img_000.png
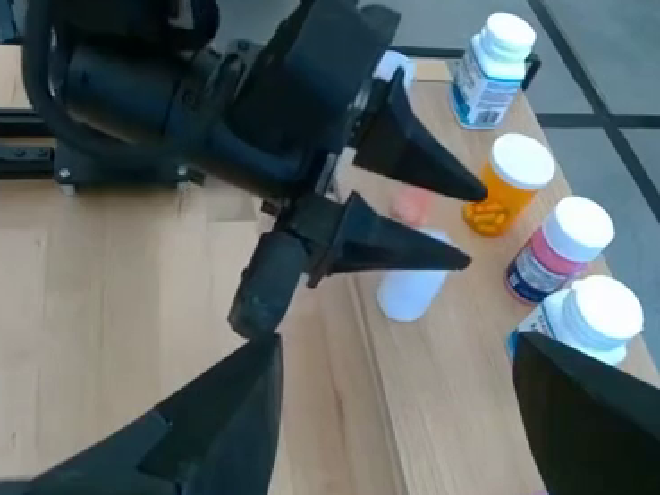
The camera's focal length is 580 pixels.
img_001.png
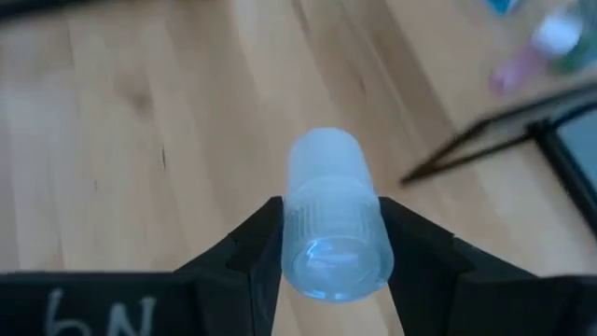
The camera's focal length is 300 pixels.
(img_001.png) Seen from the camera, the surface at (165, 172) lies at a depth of 0.386 meters.
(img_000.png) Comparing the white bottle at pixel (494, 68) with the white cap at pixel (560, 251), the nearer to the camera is the white cap.
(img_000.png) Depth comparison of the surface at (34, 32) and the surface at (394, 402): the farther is the surface at (394, 402).
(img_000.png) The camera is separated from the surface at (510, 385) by 0.358 meters.
